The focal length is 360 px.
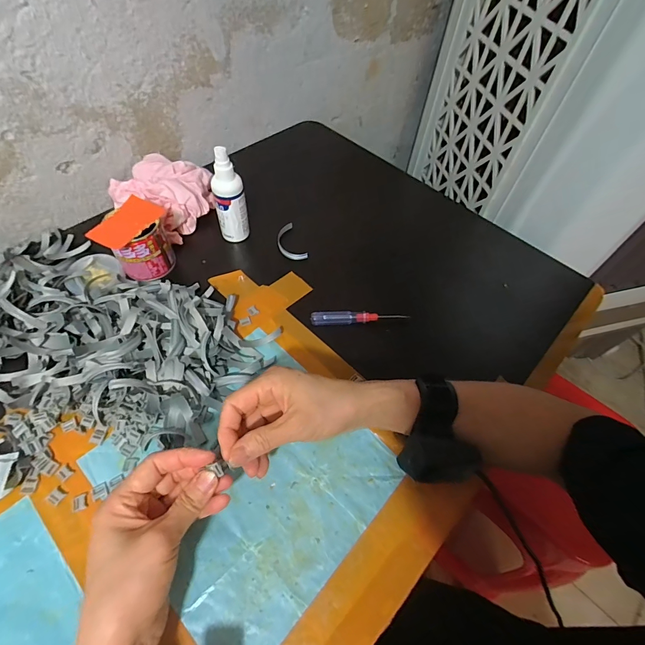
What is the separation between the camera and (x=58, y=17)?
0.376 meters

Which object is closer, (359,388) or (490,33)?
(359,388)

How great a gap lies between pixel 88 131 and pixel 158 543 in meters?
0.490

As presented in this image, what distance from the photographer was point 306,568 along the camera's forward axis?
306 mm

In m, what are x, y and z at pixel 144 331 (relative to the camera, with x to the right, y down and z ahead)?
(-0.194, 0.009, 0.390)

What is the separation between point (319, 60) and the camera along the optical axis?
0.650 metres

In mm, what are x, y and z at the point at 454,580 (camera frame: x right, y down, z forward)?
(308, 599, 832)

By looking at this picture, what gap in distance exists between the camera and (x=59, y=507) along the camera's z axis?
316mm

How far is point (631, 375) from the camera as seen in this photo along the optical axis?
1.151 metres

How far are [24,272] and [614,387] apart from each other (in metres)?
1.546

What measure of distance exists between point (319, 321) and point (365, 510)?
21.1 cm

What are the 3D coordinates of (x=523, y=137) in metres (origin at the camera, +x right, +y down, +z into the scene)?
(0.338, -0.311, 0.602)

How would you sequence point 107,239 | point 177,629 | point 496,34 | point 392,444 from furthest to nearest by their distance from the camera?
1. point 496,34
2. point 107,239
3. point 392,444
4. point 177,629

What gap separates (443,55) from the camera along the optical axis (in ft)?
2.505

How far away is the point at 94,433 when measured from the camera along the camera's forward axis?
1.154ft

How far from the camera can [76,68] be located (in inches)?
16.24

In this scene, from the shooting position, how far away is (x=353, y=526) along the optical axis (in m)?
0.323

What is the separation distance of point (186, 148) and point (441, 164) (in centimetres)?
57.9

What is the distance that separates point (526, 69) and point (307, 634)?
2.579ft

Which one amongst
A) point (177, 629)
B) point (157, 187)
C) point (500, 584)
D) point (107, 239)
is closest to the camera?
point (177, 629)

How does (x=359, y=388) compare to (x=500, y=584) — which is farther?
(x=500, y=584)

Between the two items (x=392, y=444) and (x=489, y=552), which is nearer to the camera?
(x=392, y=444)

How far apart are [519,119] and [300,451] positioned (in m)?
0.640
